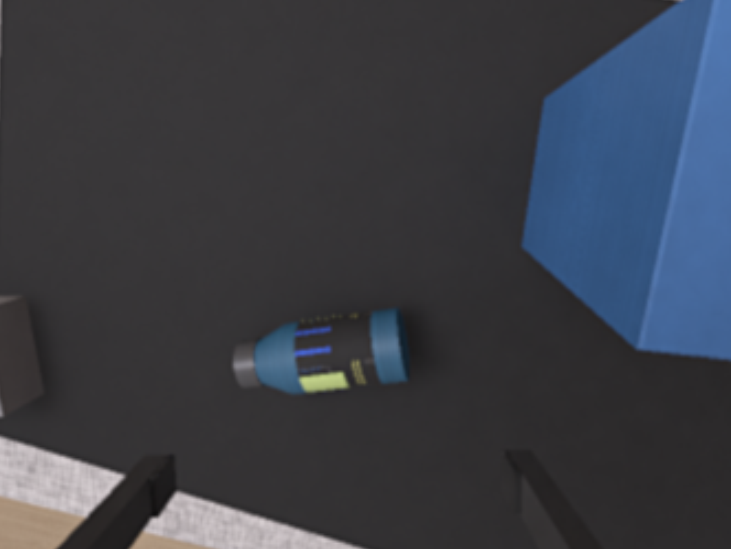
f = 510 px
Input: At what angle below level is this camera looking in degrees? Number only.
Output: 76
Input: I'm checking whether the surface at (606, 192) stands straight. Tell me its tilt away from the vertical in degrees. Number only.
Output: 0
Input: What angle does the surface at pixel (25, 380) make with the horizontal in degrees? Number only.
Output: 90
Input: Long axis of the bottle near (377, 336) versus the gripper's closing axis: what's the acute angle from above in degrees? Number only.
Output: 10
